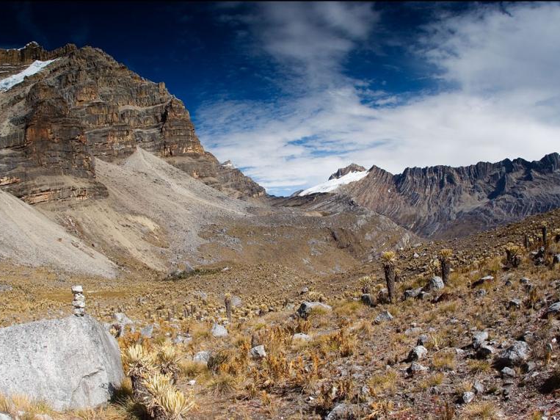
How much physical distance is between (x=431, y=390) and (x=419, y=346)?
164 cm

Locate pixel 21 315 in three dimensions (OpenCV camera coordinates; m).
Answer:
(-12.89, 5.26, 19.21)

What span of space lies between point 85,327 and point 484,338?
8164mm

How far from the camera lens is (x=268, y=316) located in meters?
16.3

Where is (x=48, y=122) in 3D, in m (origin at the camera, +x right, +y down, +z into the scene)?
(-38.67, -14.60, 64.18)

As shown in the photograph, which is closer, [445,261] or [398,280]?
[445,261]

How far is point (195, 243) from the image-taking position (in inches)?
2814

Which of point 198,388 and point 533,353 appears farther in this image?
point 198,388

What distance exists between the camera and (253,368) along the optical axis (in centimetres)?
921

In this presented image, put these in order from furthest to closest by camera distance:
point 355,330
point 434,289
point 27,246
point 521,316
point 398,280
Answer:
point 27,246, point 398,280, point 434,289, point 355,330, point 521,316

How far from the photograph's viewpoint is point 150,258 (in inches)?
2338

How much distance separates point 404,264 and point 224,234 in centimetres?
5835

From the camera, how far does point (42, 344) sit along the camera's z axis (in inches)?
285

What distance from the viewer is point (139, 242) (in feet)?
206

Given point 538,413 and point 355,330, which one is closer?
point 538,413

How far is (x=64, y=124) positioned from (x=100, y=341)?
69619 millimetres

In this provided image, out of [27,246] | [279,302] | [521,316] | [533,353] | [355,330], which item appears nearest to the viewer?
[533,353]

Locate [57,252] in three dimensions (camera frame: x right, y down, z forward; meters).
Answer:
(-25.71, 4.98, 44.49)

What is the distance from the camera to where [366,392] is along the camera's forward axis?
6.97m

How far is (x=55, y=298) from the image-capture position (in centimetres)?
2609

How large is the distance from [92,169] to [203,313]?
2313 inches

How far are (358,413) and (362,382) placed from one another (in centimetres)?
135

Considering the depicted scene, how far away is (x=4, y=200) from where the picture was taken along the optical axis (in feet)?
163
